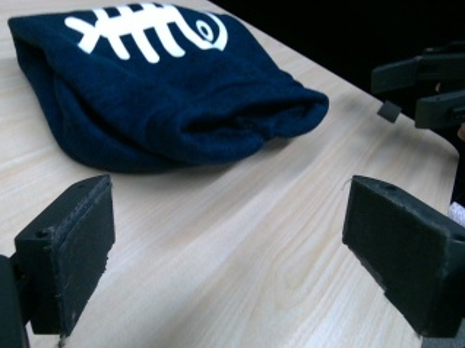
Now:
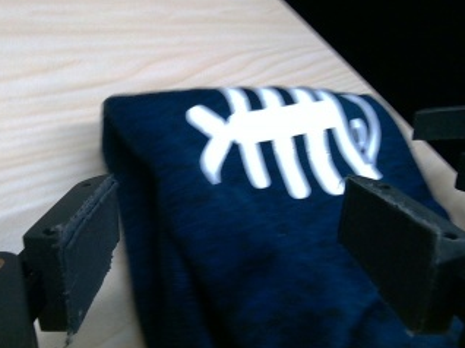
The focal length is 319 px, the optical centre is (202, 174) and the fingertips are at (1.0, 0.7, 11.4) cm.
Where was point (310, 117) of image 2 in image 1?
[155, 17]
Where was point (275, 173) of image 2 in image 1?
[134, 51]
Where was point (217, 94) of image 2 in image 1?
[85, 11]
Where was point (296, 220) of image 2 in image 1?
[151, 72]
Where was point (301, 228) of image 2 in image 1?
[156, 77]
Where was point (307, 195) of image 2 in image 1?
[159, 60]
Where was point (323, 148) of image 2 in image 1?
[169, 34]
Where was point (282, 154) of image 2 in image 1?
[138, 40]
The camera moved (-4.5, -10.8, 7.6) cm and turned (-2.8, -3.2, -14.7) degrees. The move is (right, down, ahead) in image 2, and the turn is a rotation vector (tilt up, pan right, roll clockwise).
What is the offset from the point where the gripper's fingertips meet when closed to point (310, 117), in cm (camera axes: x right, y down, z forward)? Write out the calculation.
Same point in image 1: (155, 17)
Lens distortion: small
Without the rotation = (155, 17) rotated by (2.8, 3.2, 14.7) degrees = (216, -7)
Shift in y = -7 − 117 = -124 px
Pixels from centre = -7 − 174 = -181 px
Depth = (focal length × move down − pixels from centre × move ahead) / shift = (319 × (-10.8) − (-181) × 7.6) / (-124) = (-3445.2 − (-1375.6)) / (-124) = -2069.6 / (-124) = 16.7 cm
Right of the camera = (x − centre x) × depth / focal length = (310 − 202) × 16.7 / 319 = 5.7 cm
Down from the camera = (y − centre y) × depth / focal length = (117 − 174) × 16.7 / 319 = -3.0 cm
From the fingertips = (right, down, depth) − fingertips = (5.7, -3.0, 16.7) − (1.0, 0.7, 11.4) = (4.7, -3.7, 5.3) cm
Is that point where the fingertips would close? no
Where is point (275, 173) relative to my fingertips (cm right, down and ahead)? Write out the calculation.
Same point in image 1: (134, 51)
Lens distortion: small
Without the rotation = (134, 51) rotated by (2.8, 3.2, 14.7) degrees = (187, 23)
Shift in y = 23 − 173 = -150 px
Pixels from centre = 23 − 174 = -151 px
Depth = (focal length × move down − pixels from centre × move ahead) / shift = (319 × (-10.8) − (-151) × 7.6) / (-150) = (-3445.2 − (-1147.6)) / (-150) = -2297.6 / (-150) = 15.3 cm
Right of the camera = (x − centre x) × depth / focal length = (275 − 202) × 15.3 / 319 = 3.5 cm
Down from the camera = (y − centre y) × depth / focal length = (173 − 174) × 15.3 / 319 = 0.0 cm
From the fingertips = (right, down, depth) − fingertips = (3.5, 0.0, 15.3) − (1.0, 0.7, 11.4) = (2.5, -0.7, 3.9) cm
Is that point where the fingertips would close? no
